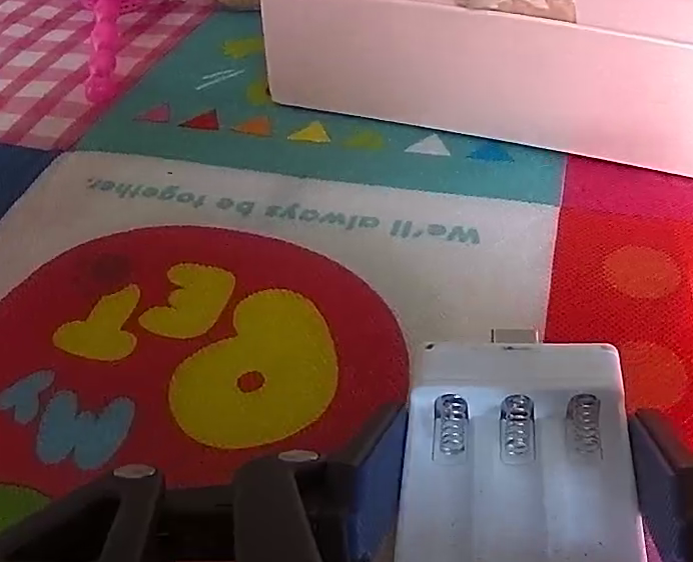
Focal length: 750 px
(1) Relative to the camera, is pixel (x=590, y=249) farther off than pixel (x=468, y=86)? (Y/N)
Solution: N
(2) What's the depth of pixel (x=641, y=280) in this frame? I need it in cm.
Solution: 20.6
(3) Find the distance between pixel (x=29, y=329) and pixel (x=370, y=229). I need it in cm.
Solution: 11.1
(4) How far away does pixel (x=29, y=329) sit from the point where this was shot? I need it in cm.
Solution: 21.2
